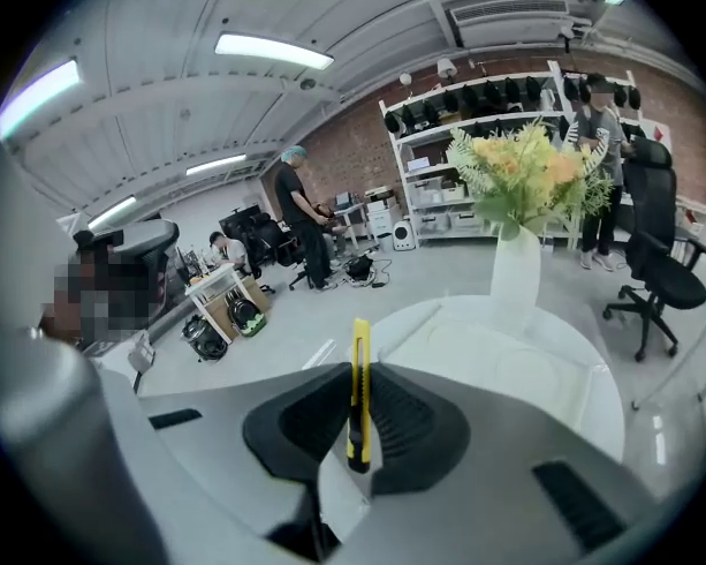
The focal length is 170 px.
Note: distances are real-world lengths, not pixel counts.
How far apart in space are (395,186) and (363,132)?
111.1 centimetres

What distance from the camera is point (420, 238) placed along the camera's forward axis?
2238mm

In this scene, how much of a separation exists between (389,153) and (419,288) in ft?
7.519

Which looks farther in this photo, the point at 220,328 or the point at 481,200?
the point at 220,328

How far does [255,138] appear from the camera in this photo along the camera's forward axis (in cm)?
279.5

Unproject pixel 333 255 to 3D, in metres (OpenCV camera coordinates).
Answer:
(-0.324, -0.446, 2.816)

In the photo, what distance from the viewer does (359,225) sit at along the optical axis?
3.454 metres

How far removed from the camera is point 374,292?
1762mm

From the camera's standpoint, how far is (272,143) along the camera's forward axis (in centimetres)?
331.9

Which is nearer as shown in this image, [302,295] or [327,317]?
[327,317]

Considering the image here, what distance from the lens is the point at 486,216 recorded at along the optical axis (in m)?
0.159

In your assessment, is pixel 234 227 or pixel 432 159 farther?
pixel 234 227

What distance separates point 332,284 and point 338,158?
253.8cm

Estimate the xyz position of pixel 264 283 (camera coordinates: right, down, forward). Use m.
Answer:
(-1.757, 0.016, 3.235)

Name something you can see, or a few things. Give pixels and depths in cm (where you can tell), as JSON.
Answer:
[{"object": "white vase", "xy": [519, 271], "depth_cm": 17.4}, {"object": "knife", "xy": [358, 388]}, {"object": "white table", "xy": [563, 388]}]

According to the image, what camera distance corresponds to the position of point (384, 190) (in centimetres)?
242.8

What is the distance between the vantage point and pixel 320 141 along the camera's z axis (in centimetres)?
290.3

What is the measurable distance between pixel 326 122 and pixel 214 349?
159.87 inches
